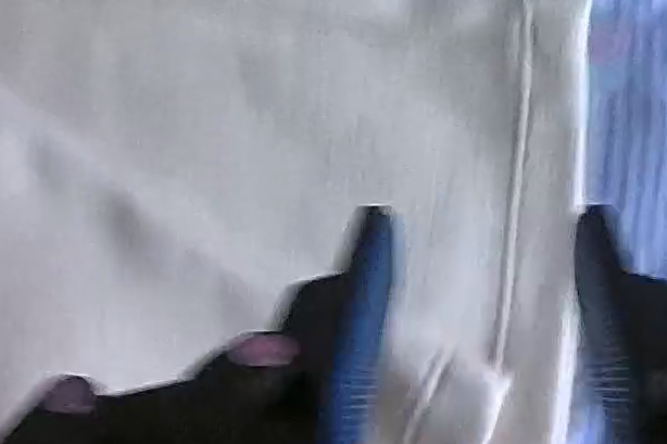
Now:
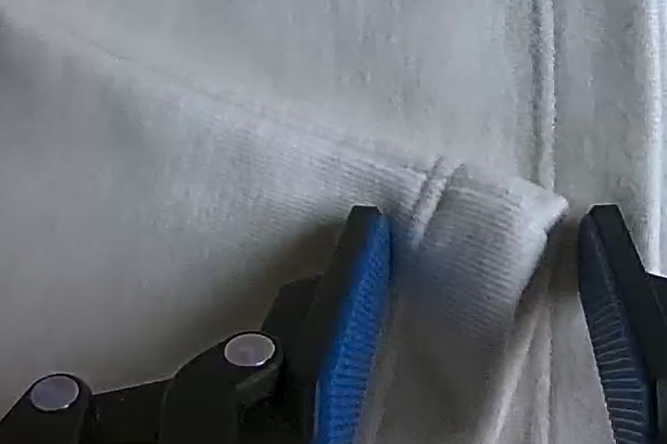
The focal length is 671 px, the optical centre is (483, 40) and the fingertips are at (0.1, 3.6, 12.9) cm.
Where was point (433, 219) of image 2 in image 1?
[435, 380]
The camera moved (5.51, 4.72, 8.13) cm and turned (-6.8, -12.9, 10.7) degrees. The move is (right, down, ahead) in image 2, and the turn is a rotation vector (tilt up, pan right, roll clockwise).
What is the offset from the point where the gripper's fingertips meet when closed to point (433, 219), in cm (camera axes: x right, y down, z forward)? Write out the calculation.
Match in image 1: (435, 380)
Lens distortion: significant, but it mostly cancels in the depth
Corrected for the turn = (435, 380) rotated by (6.8, 12.9, -10.7) degrees = (640, 280)
Disparity in x = 640 - 433 = 207 px
Pixels from centre = 640 - 483 = 157 px
Depth = (focal length × move right - pixels from centre × move ahead) / disparity = (671 × 5.51 - 157 × 8.13) / 207 = (3697.21 - 1276.41) / 207 = 2420.8 / 207 = 11.7 cm
Right of the camera = (x - centre x) × depth / focal length = (433 - 483) × 11.7 / 671 = -0.9 cm
Down from the camera = (y - centre y) × depth / focal length = (219 - 40) × 11.7 / 671 = 3.1 cm
Offset = (right, down, depth) - fingertips = (-0.9, 3.1, 11.7) - (0.1, 3.6, 12.9) = (-1.0, -0.5, -1.2) cm
Would the fingertips close on that exact spot? yes
